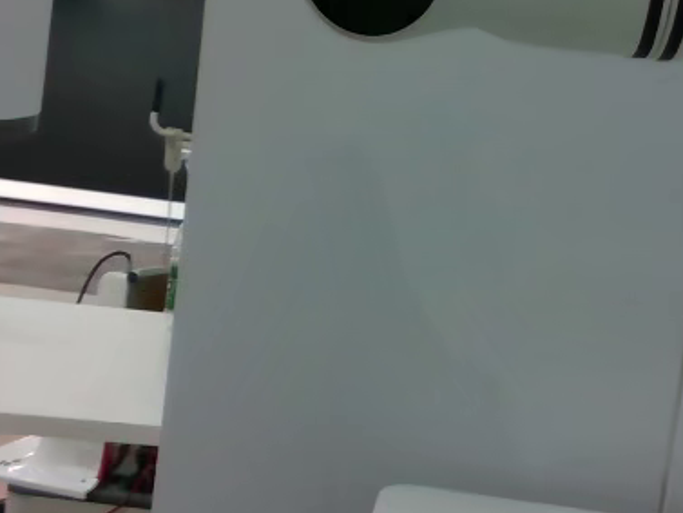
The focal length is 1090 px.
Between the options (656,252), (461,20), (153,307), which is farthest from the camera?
(153,307)

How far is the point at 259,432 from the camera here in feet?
2.560

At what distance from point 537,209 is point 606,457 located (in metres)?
0.182

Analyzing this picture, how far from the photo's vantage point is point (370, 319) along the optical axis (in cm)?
76.6

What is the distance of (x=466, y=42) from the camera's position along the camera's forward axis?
742 millimetres

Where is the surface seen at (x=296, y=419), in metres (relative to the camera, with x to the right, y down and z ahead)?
(-0.032, 0.115, 0.777)

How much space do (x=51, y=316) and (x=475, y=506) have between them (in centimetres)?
59.5

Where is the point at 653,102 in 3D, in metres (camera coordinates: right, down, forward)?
(0.212, -0.105, 0.735)

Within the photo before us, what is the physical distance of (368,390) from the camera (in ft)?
2.528

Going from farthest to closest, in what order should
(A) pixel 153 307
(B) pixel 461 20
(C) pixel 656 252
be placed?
(A) pixel 153 307 → (C) pixel 656 252 → (B) pixel 461 20

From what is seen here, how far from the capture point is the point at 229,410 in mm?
781

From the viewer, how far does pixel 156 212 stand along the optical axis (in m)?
4.677

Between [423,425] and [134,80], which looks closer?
[423,425]

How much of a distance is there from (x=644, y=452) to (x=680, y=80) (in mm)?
259

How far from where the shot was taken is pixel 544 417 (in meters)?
0.762

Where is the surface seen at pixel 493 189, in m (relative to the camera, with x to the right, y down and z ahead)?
(0.105, -0.046, 0.750)

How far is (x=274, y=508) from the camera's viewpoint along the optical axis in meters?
0.785

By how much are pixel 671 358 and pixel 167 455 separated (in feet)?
1.182

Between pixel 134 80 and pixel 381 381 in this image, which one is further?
pixel 134 80

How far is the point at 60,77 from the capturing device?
15.239ft

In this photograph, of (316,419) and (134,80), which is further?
(134,80)

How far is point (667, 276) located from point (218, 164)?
32.0 cm

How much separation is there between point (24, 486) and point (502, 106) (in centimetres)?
121.0
